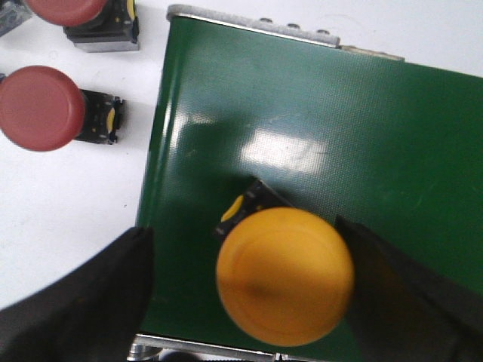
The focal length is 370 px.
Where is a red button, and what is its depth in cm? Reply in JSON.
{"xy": [42, 105], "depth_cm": 16.3}
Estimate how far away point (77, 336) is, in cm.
7.2
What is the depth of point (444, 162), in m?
0.179
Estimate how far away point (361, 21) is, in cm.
24.3
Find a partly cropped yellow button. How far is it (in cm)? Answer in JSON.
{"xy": [285, 269], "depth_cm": 10.8}
